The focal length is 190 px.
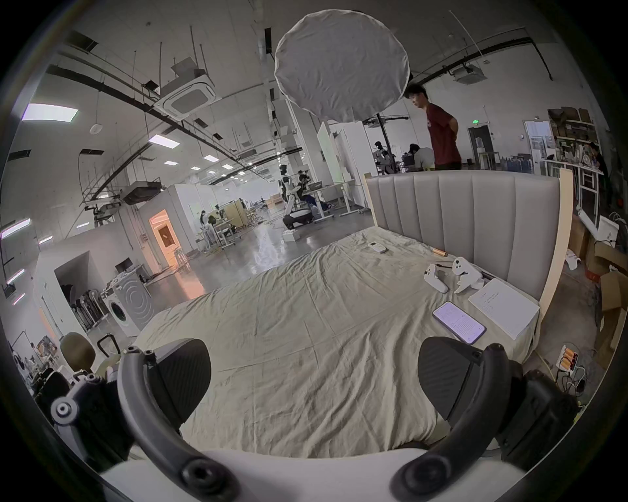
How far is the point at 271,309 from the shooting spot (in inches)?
30.73

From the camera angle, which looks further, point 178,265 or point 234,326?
point 178,265

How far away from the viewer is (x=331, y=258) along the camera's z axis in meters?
1.07

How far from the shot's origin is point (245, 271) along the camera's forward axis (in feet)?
9.49

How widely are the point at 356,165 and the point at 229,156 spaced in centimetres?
604.2

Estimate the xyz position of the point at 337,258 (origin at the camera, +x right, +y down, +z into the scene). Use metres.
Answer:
(0.130, 0.042, 1.035)

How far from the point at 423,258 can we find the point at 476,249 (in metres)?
0.25

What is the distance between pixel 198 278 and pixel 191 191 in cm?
516.8

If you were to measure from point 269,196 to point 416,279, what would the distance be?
289.83 inches

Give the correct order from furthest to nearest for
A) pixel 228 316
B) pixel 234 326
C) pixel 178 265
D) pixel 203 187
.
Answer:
pixel 203 187
pixel 178 265
pixel 228 316
pixel 234 326

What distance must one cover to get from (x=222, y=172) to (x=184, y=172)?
172.6cm

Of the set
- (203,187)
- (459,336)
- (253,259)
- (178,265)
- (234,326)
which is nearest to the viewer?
(459,336)

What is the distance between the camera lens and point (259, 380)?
440 millimetres

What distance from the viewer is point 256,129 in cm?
671.9

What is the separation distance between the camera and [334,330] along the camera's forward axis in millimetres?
556

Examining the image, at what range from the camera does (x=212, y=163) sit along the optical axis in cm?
658.4

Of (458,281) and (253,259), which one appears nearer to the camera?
(458,281)

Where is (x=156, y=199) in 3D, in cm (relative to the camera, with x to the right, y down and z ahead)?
(-634.0, -207.6, 548.6)

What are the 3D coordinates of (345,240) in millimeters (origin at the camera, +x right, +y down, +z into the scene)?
(215, -71, 1245)

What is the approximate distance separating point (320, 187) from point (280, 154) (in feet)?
13.04

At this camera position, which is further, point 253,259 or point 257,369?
point 253,259

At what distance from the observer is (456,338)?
13.93 inches

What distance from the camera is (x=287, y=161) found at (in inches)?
276.88
